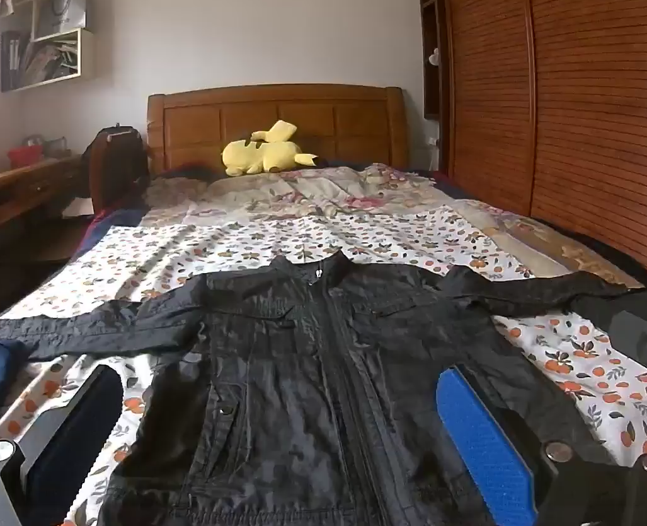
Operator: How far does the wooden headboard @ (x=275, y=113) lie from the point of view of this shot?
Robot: 2.042 meters
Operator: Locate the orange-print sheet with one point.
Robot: (x=591, y=372)
